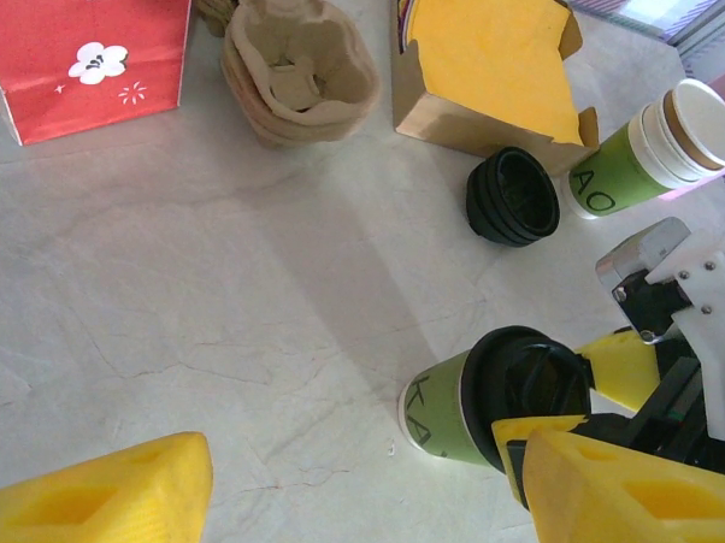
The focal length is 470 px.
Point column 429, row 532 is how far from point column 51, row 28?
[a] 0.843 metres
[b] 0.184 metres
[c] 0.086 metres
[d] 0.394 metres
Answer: [d] 0.394 metres
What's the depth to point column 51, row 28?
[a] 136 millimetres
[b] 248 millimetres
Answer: [b] 248 millimetres
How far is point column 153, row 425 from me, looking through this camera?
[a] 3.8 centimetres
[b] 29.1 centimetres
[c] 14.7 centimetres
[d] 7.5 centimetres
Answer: [b] 29.1 centimetres
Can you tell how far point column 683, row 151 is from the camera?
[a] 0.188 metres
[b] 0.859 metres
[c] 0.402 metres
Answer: [c] 0.402 metres
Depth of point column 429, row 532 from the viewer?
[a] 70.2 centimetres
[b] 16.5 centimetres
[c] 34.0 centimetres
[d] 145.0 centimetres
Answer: [c] 34.0 centimetres
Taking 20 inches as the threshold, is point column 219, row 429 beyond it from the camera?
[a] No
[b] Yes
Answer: [a] No
